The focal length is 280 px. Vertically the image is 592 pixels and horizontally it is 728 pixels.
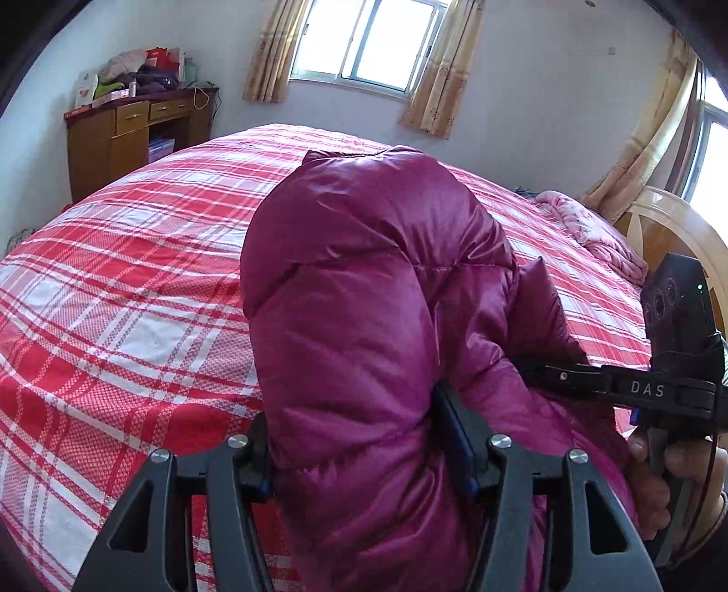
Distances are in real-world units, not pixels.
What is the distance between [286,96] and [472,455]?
221.5cm

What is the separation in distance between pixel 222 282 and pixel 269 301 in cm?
13.2

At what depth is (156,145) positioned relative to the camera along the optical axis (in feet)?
3.79

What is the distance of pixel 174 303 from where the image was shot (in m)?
0.18

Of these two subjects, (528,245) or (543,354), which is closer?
(543,354)

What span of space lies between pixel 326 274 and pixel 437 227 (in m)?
0.06

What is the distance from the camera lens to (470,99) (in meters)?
1.43

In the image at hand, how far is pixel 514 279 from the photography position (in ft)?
0.52

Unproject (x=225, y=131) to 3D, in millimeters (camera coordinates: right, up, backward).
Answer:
(-1091, 1389, -1619)

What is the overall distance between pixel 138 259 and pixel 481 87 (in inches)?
84.14

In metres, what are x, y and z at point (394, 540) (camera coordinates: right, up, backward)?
(0.009, -0.077, -0.073)

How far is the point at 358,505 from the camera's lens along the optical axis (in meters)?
0.08

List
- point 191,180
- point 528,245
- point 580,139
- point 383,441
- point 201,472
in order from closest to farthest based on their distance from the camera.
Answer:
point 201,472 → point 383,441 → point 191,180 → point 528,245 → point 580,139

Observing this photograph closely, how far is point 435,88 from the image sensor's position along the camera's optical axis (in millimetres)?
1338

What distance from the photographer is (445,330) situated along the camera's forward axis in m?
0.13

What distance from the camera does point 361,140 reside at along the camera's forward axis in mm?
1076

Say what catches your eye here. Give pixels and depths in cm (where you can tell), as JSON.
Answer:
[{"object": "bed", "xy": [113, 272]}, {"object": "puffer jacket", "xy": [364, 297], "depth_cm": 10.2}]

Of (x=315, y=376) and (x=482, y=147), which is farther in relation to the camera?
(x=482, y=147)
